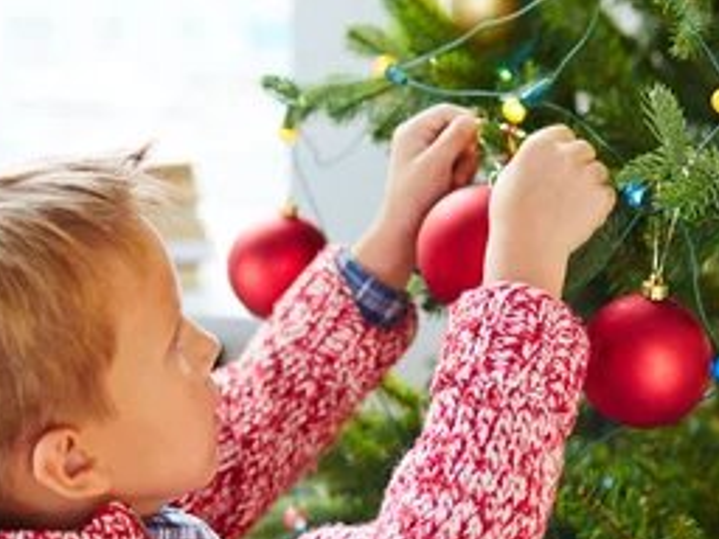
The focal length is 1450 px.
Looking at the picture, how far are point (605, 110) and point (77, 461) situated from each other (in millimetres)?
466

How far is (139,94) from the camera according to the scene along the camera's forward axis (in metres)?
2.12

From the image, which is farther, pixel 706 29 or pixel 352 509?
pixel 352 509

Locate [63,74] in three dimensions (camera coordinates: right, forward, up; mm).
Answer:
(-432, 2128, 285)

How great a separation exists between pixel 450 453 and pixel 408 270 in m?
0.26

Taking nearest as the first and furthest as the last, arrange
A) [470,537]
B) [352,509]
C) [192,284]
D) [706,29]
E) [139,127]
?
[470,537]
[706,29]
[352,509]
[192,284]
[139,127]

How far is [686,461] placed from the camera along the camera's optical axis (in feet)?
3.95

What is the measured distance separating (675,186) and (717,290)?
0.65m

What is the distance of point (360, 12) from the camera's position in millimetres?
1748

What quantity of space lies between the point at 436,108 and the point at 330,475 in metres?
0.41

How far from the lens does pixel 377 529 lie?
0.84 meters

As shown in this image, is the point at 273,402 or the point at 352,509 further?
the point at 352,509

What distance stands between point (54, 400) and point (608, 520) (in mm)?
419

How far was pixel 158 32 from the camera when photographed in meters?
2.10

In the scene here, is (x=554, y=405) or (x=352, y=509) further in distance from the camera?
(x=352, y=509)

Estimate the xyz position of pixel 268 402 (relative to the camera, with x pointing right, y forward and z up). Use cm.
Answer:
(-7, 108, -10)

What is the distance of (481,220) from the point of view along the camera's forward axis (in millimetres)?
919

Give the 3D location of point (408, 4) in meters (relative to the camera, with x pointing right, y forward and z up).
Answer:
(0.04, 1.13, 0.21)

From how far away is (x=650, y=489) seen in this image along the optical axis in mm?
1128

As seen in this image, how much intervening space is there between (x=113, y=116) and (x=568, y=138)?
1308mm

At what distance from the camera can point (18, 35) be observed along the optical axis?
2125 millimetres

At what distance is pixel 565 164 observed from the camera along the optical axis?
89 centimetres

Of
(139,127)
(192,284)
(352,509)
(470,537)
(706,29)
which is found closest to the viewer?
(470,537)
